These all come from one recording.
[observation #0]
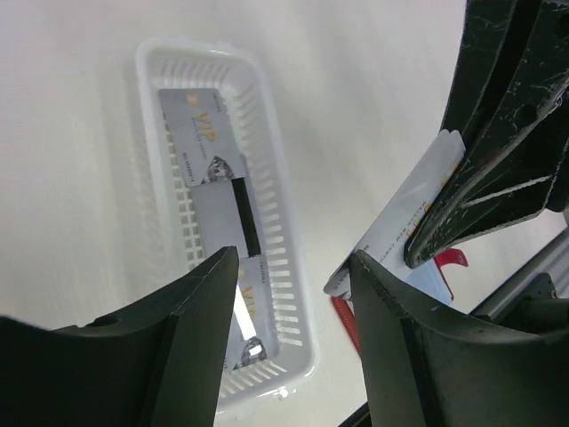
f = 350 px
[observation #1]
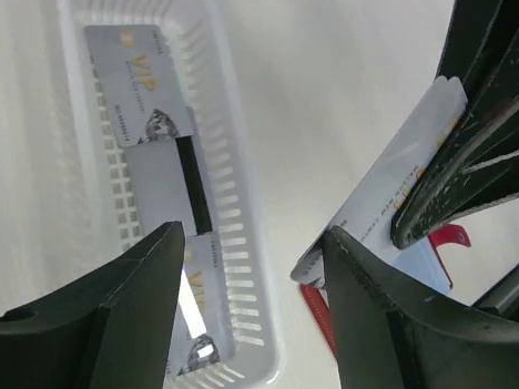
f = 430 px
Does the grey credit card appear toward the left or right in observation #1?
left
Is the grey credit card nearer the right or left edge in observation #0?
left
